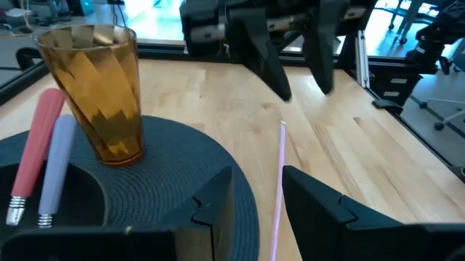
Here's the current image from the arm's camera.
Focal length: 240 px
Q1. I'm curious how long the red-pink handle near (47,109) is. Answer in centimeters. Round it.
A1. 10 cm.

